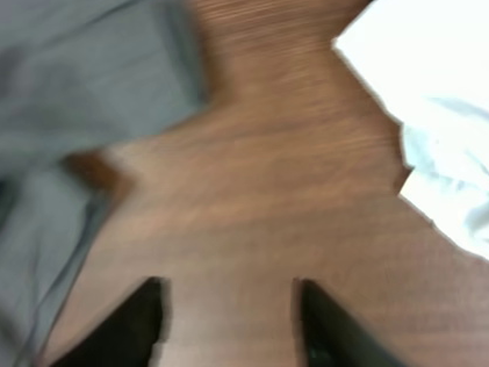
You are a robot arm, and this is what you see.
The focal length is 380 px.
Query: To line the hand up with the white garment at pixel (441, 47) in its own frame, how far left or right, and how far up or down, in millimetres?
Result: Move 110 millimetres right and 42 millimetres up.
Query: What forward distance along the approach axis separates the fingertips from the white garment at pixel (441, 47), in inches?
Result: The white garment at pixel (441, 47): 5.2 inches.
